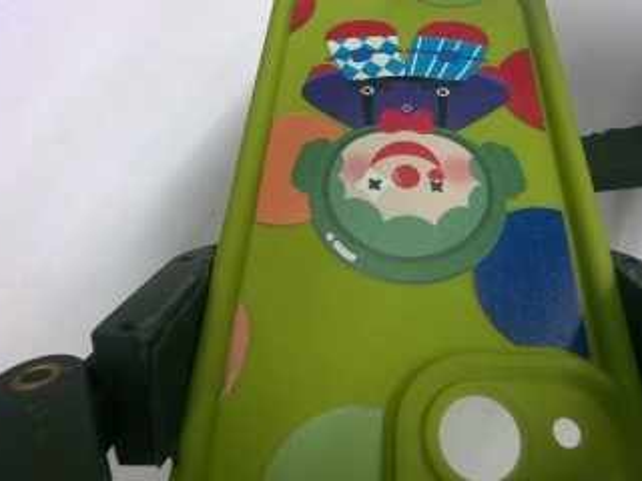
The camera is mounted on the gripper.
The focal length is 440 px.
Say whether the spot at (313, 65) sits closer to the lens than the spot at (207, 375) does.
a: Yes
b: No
b

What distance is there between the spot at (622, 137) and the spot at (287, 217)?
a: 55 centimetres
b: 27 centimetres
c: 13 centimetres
c

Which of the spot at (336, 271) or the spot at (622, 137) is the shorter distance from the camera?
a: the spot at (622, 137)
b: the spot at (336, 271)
b

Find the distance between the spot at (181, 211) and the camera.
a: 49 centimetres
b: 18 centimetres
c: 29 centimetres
b

